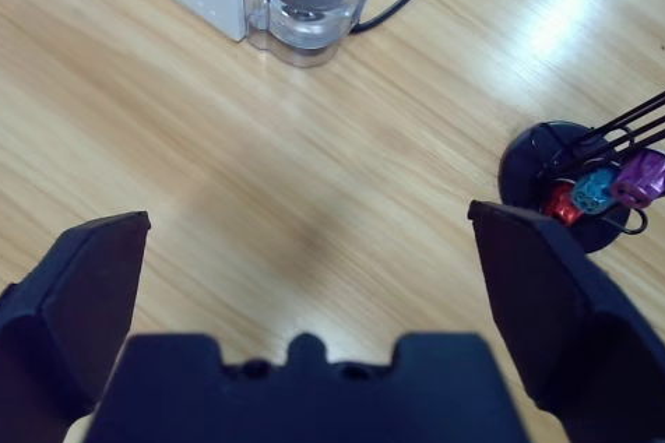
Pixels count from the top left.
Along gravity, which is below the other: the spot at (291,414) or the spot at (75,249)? The spot at (75,249).
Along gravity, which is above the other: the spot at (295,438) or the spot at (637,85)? The spot at (295,438).
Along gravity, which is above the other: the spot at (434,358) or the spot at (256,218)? The spot at (434,358).
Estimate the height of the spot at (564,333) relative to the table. 23.4 cm.
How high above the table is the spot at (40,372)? 22.5 cm.
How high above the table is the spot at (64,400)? 21.7 cm.
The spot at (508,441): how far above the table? 26.1 cm.
